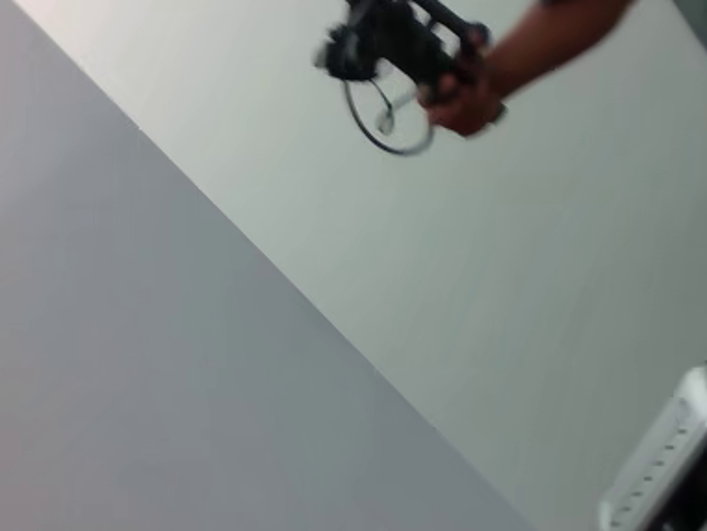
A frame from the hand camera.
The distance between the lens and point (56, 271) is 87cm.
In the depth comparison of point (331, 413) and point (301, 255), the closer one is point (331, 413).
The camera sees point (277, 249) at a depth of 274cm.
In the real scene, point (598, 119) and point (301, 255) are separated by 77cm, point to point.
